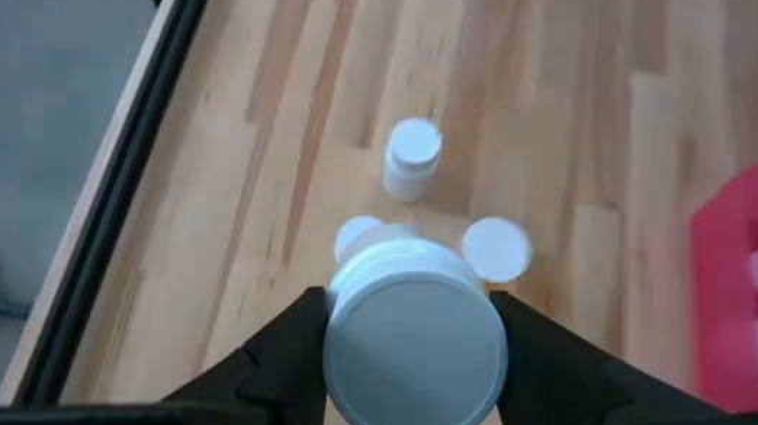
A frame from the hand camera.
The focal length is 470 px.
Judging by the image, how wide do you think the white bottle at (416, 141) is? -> 0.037 m
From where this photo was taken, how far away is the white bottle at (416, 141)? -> 0.330 m
